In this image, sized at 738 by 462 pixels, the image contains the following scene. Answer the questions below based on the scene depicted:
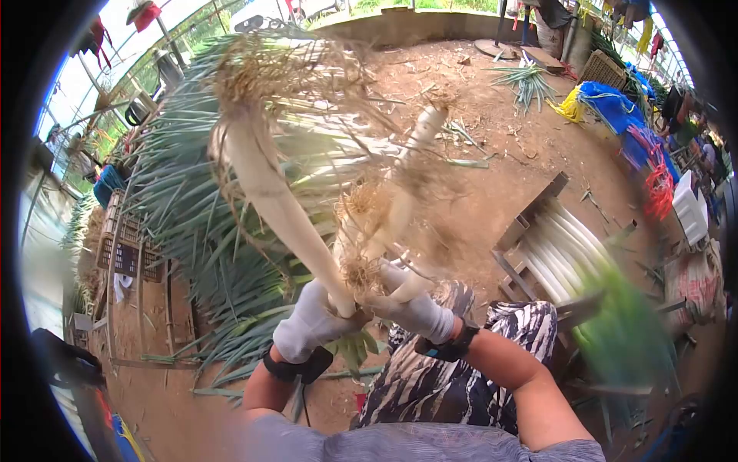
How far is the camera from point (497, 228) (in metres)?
0.86

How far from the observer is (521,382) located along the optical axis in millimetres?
238

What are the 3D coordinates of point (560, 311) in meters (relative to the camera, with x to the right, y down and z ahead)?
(0.533, 0.215, 0.522)

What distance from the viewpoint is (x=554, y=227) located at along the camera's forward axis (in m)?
0.58

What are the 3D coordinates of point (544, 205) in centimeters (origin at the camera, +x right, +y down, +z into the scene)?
(50.7, -10.2, 59.7)

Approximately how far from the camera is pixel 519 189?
900 millimetres

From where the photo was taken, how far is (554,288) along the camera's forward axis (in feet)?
1.80

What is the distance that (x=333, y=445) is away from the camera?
0.629 ft

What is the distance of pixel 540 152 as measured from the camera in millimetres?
973

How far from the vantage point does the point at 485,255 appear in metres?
0.82

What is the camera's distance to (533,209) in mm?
611

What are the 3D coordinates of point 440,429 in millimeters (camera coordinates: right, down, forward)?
(83, 260, 238)

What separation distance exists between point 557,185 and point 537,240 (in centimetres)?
18.1
